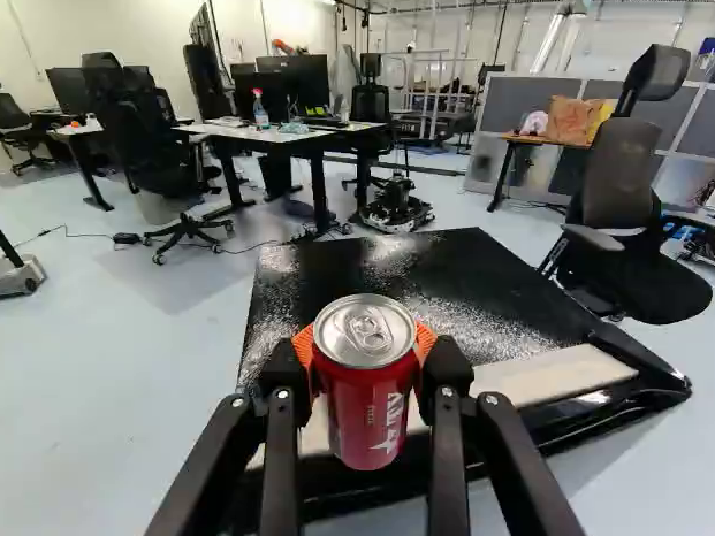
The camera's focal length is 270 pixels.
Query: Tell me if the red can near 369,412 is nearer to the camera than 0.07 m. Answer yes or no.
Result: No
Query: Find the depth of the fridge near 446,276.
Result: 44.4 cm
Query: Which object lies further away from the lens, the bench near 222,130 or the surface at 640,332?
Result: The bench near 222,130
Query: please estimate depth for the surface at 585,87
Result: 244.7 cm
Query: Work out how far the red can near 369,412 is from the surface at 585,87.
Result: 352.3 cm
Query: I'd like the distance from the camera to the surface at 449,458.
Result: 9.3 cm
